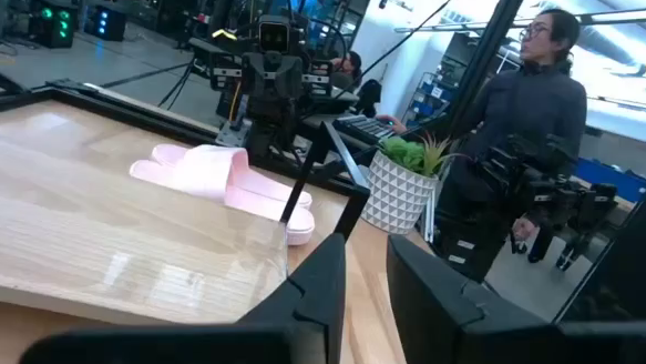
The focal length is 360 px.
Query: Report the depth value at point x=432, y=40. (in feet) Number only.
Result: 14.1
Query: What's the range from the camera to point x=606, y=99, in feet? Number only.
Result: 12.9
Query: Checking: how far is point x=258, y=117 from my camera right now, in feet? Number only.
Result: 2.3
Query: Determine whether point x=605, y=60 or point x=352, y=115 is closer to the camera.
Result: point x=352, y=115
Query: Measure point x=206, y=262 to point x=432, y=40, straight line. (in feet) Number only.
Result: 15.1
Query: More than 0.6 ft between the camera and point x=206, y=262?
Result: Yes
